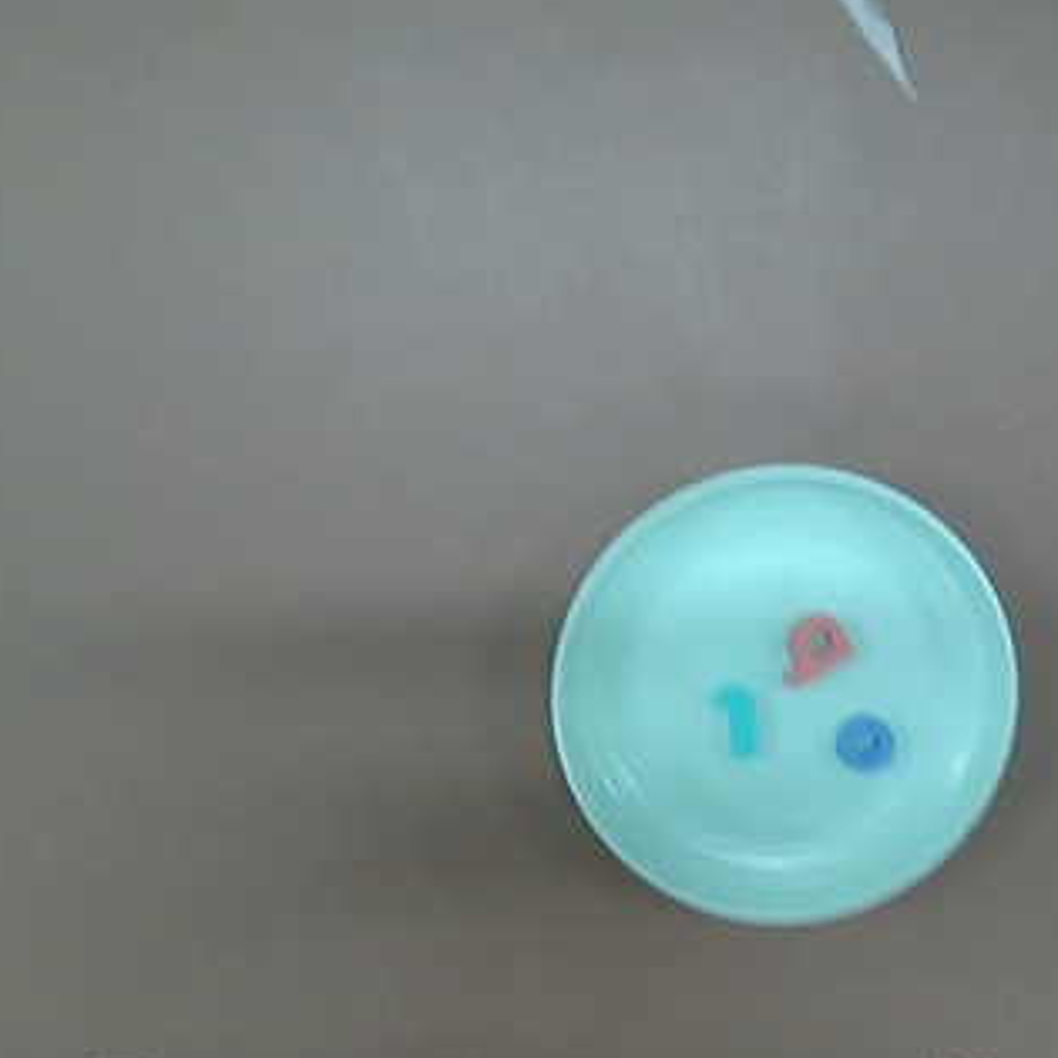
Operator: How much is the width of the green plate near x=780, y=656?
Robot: Side to side, the width of the green plate near x=780, y=656 is about 20 centimetres.
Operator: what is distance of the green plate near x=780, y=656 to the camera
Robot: The green plate near x=780, y=656 sits 57 centimetres from the camera.
